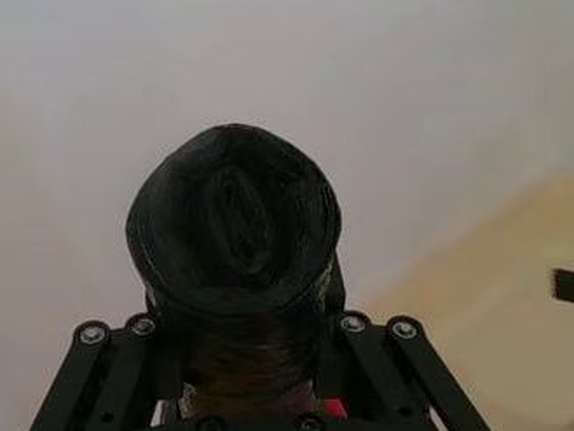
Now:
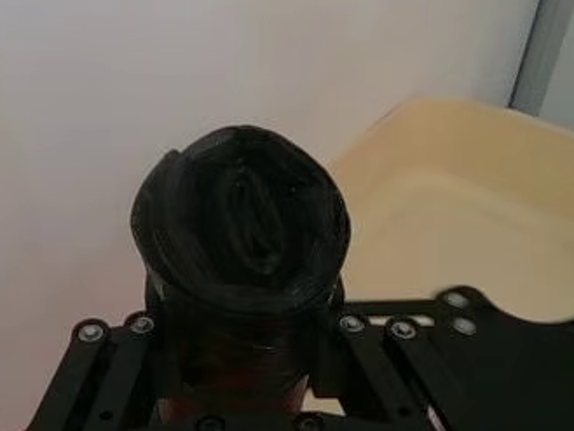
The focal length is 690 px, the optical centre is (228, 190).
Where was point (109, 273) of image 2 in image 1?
hidden
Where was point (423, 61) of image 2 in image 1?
[567, 145]
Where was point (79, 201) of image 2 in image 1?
hidden
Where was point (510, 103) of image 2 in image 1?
out of view
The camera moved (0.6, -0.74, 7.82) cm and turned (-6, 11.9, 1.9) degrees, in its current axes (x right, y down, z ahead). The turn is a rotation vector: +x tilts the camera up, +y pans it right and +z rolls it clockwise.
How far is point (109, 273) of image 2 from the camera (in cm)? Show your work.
Same point in image 1: hidden, so can't triangulate
Depth by eye: about 33.9 cm
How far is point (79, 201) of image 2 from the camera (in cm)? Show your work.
Same point in image 1: hidden, so can't triangulate
Depth by eye: about 30.2 cm
